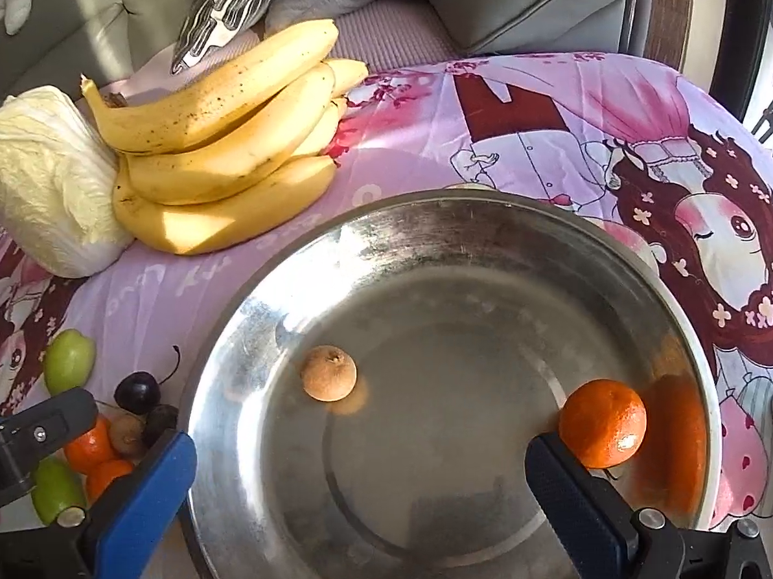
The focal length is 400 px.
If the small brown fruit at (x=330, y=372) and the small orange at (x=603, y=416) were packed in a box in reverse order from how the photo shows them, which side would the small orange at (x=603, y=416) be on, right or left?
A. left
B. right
A
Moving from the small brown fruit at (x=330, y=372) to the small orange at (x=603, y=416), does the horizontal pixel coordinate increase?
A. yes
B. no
A
